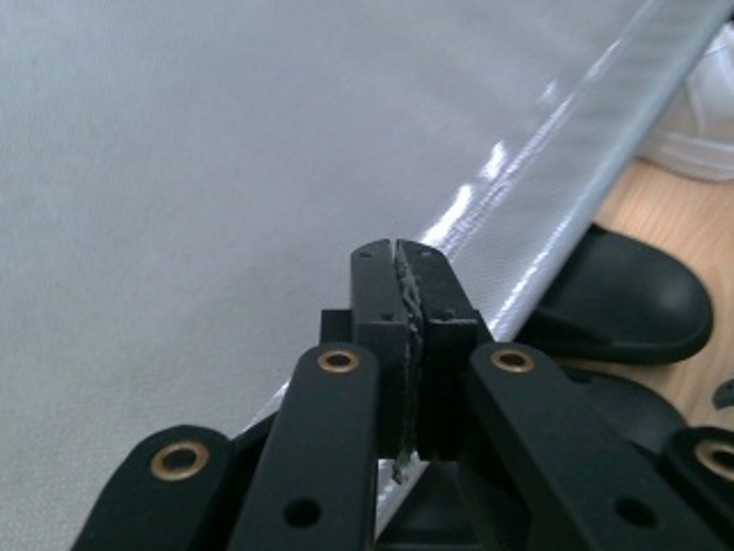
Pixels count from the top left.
camera proximity the spot at pixel (x=556, y=251) vs the spot at pixel (x=63, y=95): the spot at pixel (x=556, y=251)
the spot at pixel (x=368, y=221) observed depth: 16.4 centimeters
the spot at pixel (x=400, y=97) distance to camera: 17.9 centimeters
distant one of the spot at pixel (x=411, y=396), the spot at pixel (x=221, y=33): the spot at pixel (x=221, y=33)
the spot at pixel (x=489, y=193) depth estimate: 16.1 centimeters
